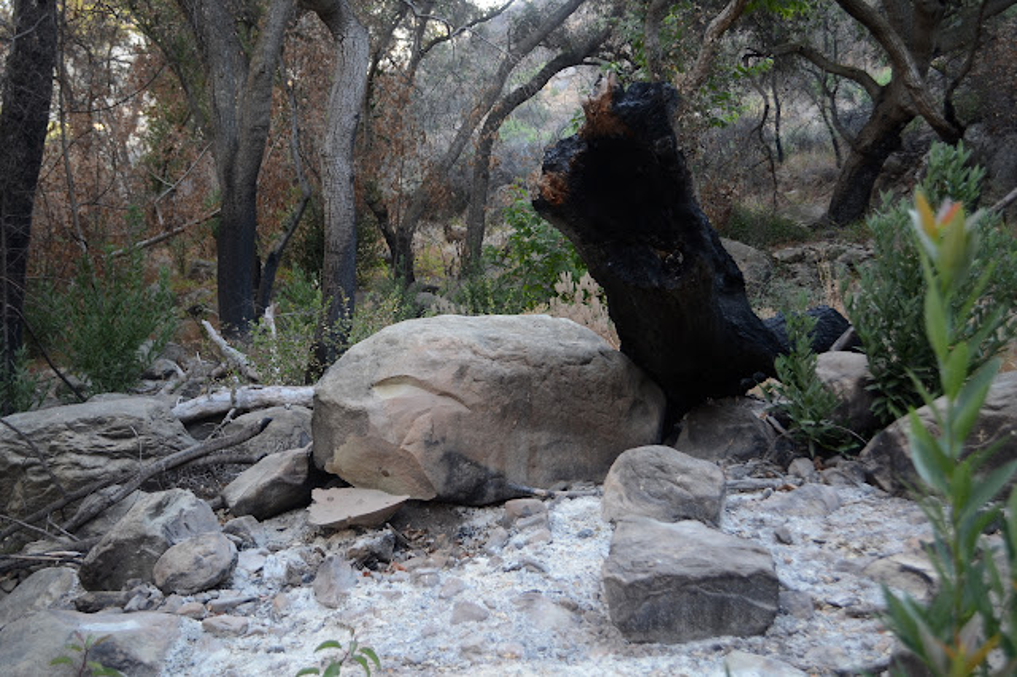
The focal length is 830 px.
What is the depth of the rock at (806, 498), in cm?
332.2
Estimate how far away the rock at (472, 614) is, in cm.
273.2
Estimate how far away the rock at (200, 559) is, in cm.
323.6
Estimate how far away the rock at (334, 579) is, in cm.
311.9
